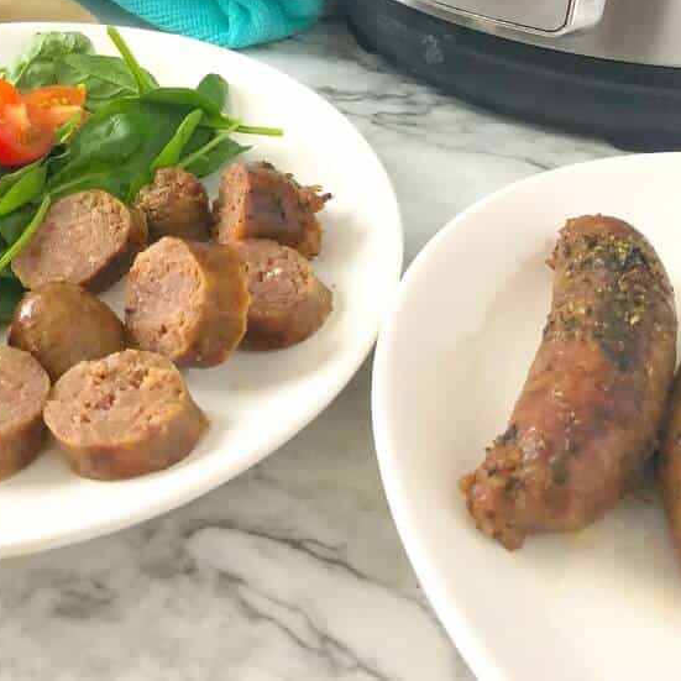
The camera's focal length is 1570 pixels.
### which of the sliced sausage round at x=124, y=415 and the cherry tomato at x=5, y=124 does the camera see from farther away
cherry tomato

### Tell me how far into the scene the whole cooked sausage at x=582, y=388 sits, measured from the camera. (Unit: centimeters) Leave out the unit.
39.2

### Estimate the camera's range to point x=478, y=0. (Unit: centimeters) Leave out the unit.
51.6

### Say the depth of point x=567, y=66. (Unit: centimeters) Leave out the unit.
52.1

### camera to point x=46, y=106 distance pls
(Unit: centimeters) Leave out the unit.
54.7

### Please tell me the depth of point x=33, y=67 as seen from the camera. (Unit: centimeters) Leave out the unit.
56.8

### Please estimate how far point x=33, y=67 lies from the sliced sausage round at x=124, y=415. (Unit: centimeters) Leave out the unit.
18.9

